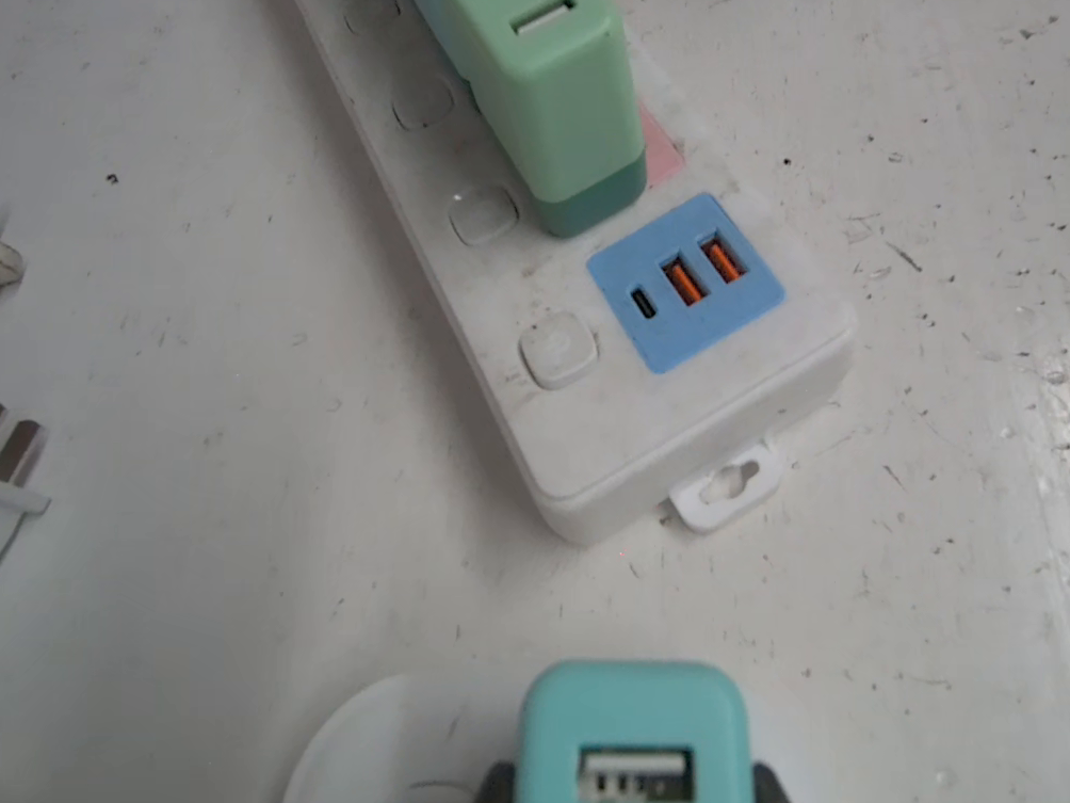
* **breadth of the blue socket block @ (693, 246):** 3.3 cm
